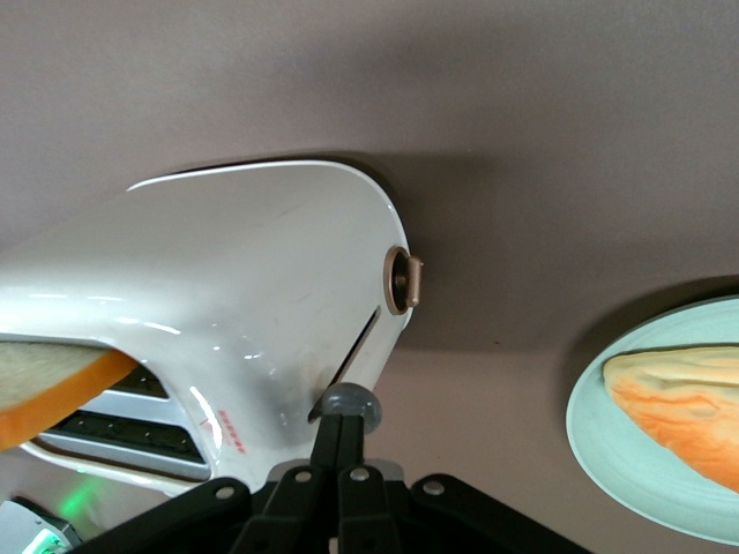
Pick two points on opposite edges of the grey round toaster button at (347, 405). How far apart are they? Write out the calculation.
Real size: about 2.3 cm
Endpoints: (322, 400), (382, 412)
Apparent size = sqrt((382 - 322)^2 + (412 - 400)^2) = 61 px
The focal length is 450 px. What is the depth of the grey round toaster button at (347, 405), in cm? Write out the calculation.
Distance = focal length * real size / apparent size = 450 * 2.3 / 61 = 17.0 cm
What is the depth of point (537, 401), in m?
0.32
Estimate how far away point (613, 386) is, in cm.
26.5
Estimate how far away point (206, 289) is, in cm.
16.1
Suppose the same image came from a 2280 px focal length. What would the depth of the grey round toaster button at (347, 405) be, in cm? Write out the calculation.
Distance = focal length * real size / apparent size = 2280 * 2.3 / 61 = 86.0 cm
